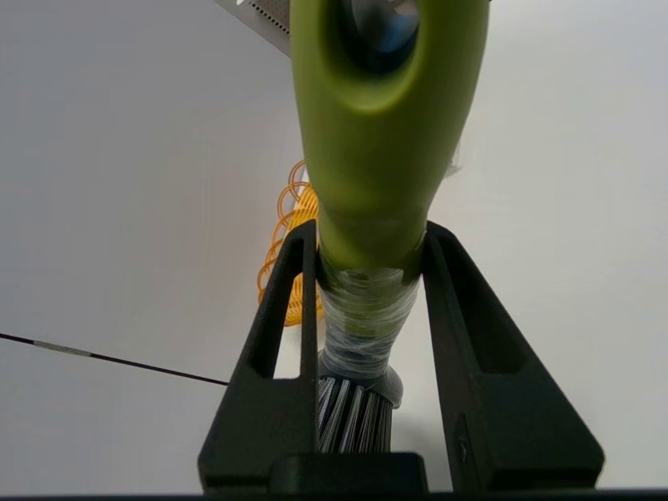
<question>which one is more distant the surface at (26,140) or the surface at (525,435)</question>
<answer>The surface at (26,140).</answer>
<question>What's the camera depth reading for the surface at (301,397)? I need it in inches.</question>
<answer>About 2.9 in.</answer>
<question>How far back from the lens is the surface at (638,262)? I need it in inches.</question>
<answer>About 9.5 in.</answer>
<question>How far from the camera would you say the surface at (375,273) is? I need it in inches.</question>
<answer>About 4.0 in.</answer>
<question>How far do you reckon the surface at (142,207) is from the surface at (638,262)? I need it in inches.</question>
<answer>About 16.8 in.</answer>
<question>Along the viewing direction, how far away is the surface at (128,97)? I need it in inches.</question>
<answer>About 18.1 in.</answer>
